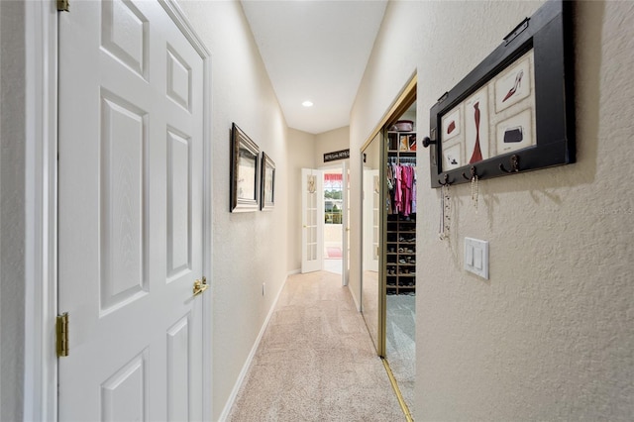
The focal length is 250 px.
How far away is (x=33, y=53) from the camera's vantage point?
520 millimetres

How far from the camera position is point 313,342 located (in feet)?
7.78

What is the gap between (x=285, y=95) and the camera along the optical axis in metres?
3.39

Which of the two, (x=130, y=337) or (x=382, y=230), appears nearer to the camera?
(x=130, y=337)

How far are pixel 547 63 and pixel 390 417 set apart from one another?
6.17 ft

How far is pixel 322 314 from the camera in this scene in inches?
118

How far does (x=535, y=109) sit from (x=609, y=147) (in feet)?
0.55

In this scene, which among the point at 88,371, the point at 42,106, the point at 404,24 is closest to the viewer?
the point at 42,106

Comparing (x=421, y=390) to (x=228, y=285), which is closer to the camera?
(x=421, y=390)

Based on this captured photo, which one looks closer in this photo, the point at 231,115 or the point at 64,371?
the point at 64,371

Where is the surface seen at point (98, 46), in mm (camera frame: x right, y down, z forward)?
(-589, -445, 672)

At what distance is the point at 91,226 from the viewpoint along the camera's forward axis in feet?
2.17

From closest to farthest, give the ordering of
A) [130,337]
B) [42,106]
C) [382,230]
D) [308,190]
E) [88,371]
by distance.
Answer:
[42,106] < [88,371] < [130,337] < [382,230] < [308,190]

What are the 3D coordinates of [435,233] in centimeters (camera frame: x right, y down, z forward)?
(51, 10, 108)

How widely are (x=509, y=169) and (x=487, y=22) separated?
460 mm

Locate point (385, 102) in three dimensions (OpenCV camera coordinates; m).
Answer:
(0.51, -0.81, 1.86)

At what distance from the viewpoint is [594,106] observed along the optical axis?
1.48ft

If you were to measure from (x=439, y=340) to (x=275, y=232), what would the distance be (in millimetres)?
2670

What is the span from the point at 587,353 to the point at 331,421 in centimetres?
151

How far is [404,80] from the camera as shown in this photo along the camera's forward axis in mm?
1449

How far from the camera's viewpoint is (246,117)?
1992 millimetres

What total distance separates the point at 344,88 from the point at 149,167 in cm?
289

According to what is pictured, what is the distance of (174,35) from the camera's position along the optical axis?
39.9 inches
